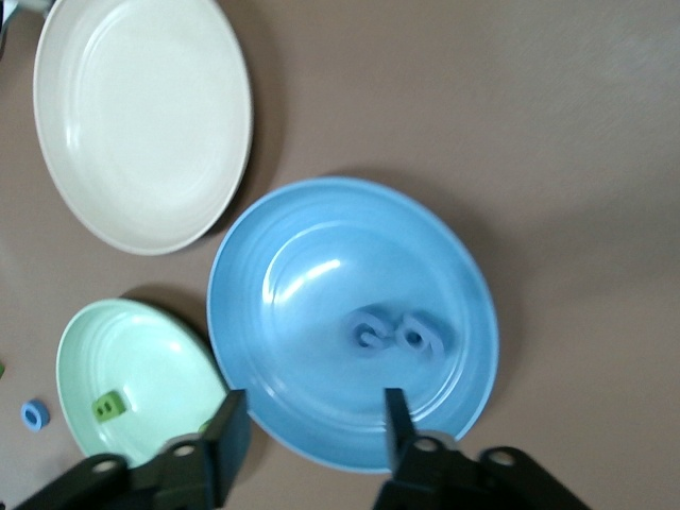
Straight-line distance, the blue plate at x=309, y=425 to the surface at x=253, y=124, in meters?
0.220 m
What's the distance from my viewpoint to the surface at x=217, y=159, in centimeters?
29.5 cm
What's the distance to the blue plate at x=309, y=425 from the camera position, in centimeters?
30.4 cm
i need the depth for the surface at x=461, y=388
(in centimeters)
25.2 cm
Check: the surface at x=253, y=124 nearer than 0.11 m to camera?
no
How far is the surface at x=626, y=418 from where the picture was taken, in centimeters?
23.7 cm
